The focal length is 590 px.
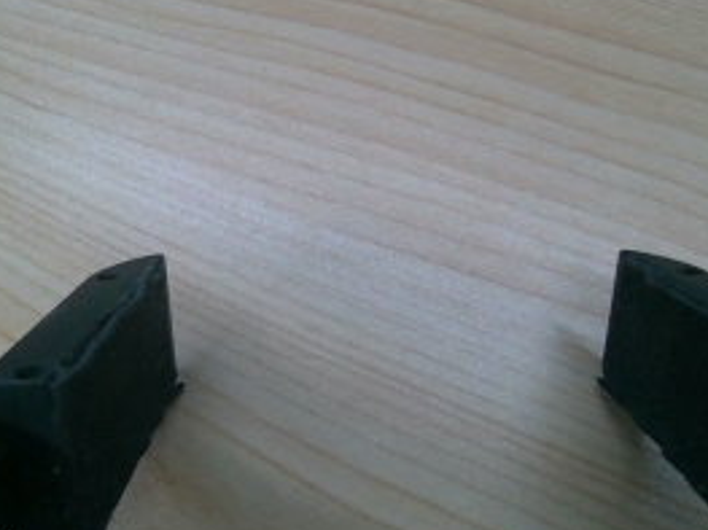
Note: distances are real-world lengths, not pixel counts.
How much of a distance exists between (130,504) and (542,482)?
6.8 cm

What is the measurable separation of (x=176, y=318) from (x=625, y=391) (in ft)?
0.262

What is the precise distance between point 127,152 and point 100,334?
75mm

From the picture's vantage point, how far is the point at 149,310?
0.079 m

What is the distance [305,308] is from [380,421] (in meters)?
0.025

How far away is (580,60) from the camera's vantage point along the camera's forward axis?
14.5 centimetres

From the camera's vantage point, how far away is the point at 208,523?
9.6cm

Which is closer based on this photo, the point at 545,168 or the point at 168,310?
the point at 168,310

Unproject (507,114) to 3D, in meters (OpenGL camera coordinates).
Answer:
(0.036, 0.035, -0.137)

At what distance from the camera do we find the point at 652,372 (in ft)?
0.264

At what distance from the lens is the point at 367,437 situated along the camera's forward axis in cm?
10.3

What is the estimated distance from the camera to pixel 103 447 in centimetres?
6.7

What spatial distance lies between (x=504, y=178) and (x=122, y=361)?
8.9 cm

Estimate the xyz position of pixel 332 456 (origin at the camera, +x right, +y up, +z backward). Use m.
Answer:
(-0.004, -0.033, -0.101)

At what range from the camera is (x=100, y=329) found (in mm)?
67

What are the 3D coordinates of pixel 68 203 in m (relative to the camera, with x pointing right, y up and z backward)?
(-0.061, 0.013, -0.123)

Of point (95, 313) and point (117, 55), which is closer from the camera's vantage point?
point (95, 313)

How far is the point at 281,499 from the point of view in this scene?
98 millimetres

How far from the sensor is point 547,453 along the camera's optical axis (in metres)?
0.102

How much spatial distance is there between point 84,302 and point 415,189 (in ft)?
0.244

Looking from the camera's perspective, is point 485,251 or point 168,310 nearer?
point 168,310
